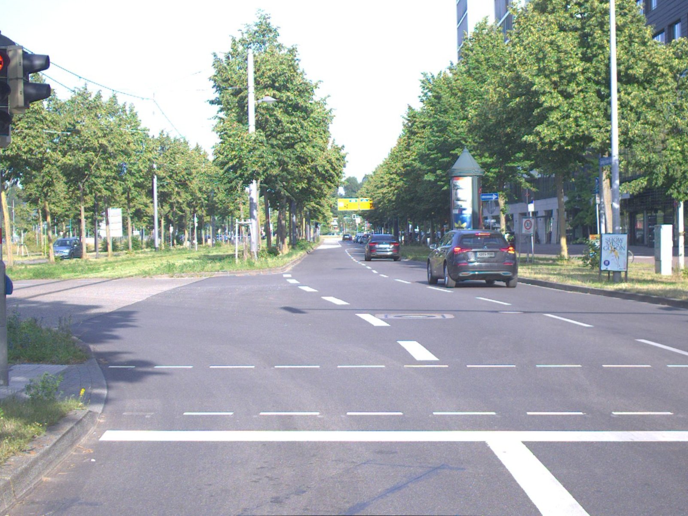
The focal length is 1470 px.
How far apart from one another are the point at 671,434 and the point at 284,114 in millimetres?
55087

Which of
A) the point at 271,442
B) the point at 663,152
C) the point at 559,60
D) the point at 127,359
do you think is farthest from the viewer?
the point at 559,60

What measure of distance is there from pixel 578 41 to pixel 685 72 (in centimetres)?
730

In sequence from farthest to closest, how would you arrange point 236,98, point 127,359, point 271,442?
point 236,98 > point 127,359 > point 271,442

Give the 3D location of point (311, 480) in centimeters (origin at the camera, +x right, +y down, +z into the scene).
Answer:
(-19, 133, 889)

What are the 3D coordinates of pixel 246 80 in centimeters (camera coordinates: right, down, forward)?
(-430, -778, 6487)

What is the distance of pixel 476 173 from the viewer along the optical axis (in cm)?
7023

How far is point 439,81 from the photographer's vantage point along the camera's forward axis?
7548 centimetres

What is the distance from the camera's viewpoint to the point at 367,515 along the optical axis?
7.74 m

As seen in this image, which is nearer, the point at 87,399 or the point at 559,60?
the point at 87,399

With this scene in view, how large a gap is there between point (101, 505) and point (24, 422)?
241 centimetres

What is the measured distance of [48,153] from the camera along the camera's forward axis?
7439cm

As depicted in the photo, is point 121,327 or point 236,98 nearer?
point 121,327

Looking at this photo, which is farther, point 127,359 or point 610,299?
point 610,299

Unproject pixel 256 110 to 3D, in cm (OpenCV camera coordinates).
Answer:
(-394, -659, 6606)

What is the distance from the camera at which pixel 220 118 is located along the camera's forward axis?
64.7m

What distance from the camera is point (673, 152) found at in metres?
37.5

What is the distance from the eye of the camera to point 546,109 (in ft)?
151

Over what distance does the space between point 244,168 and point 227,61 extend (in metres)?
11.3

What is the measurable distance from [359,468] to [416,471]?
0.40 metres

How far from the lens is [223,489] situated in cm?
856

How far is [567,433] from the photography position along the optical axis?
11.0 metres

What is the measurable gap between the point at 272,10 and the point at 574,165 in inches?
929
